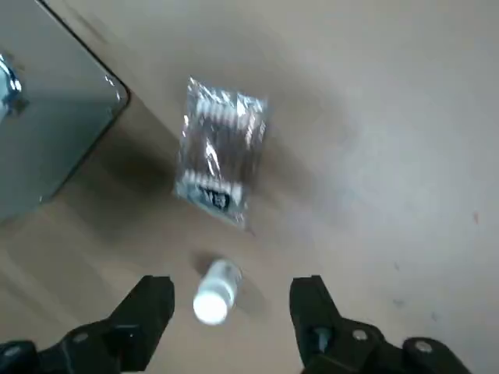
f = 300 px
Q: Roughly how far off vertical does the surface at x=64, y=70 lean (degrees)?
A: 1
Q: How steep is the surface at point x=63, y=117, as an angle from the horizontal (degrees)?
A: 90
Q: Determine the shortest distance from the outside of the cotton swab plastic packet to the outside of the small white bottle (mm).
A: 38
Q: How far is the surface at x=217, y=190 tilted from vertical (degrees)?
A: 85
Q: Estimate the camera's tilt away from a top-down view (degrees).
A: 16
